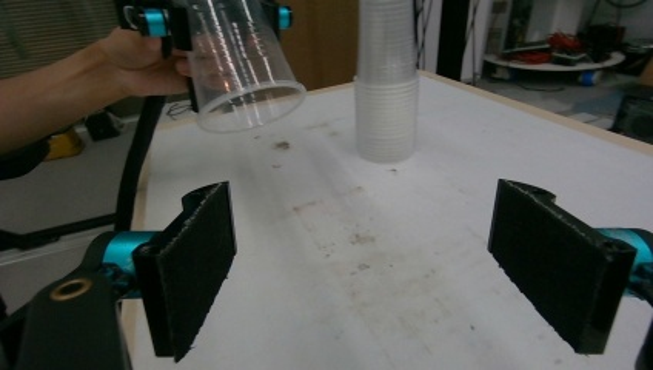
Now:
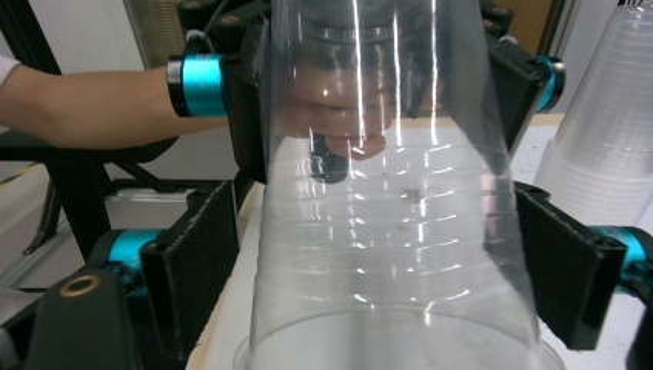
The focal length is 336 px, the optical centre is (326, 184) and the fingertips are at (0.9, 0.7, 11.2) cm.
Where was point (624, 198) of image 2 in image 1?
[405, 97]
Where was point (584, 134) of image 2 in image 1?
[369, 65]
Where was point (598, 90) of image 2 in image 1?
[368, 34]
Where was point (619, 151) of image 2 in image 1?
[390, 69]
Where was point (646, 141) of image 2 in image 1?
[401, 59]
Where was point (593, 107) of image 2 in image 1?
[369, 44]
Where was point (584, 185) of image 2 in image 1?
[381, 96]
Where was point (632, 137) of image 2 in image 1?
[393, 59]
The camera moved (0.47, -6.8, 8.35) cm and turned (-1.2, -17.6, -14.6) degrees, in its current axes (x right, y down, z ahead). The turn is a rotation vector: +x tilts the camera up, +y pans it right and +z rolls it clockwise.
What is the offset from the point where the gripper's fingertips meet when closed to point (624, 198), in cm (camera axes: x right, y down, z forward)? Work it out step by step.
Same point in image 1: (405, 97)
Lens distortion: small
With the camera's turn undone = (405, 97) rotated by (1.2, 17.6, 14.6) degrees = (551, 117)
Disparity in y = 117 − 198 = -81 px
Pixels from centre = 117 − 184 = -67 px
Depth = (focal length × move down − pixels from centre × move ahead) / disparity = (336 × (-6.8) − (-67) × 8.35) / (-81) = (-2284.8 − (-559.45)) / (-81) = -1725.35 / (-81) = 21.3 cm
Right of the camera ≈ 19.1 cm
Down from the camera ≈ 0.9 cm
Offset = (right, down, depth) − fingertips = (19.1, 0.9, 21.3) − (0.9, 0.7, 11.2) = (18.2, 0.2, 10.1) cm
Would the fingertips close on that exact spot? no
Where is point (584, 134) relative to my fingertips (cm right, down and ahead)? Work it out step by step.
Same point in image 1: (369, 65)
Lens distortion: small
With the camera's turn undone = (369, 65) rotated by (1.2, 17.6, 14.6) degrees = (516, 74)
Disparity in x = 516 − 584 = -68 px
Pixels from centre = 516 − 326 = 190 px
Depth = (focal length × move right − pixels from centre × move ahead) / disparity = (336 × 0.47 − 190 × 8.35) / (-68) = (157.92 − 1586.5) / (-68) = -1428.58 / (-68) = 21.0 cm
Right of the camera ≈ 16.3 cm
Down from the camera ≈ -3.1 cm
Offset = (right, down, depth) − fingertips = (16.3, -3.1, 21.0) − (0.9, 0.7, 11.2) = (15.4, -3.8, 9.8) cm
Would the fingertips close on that exact spot? no
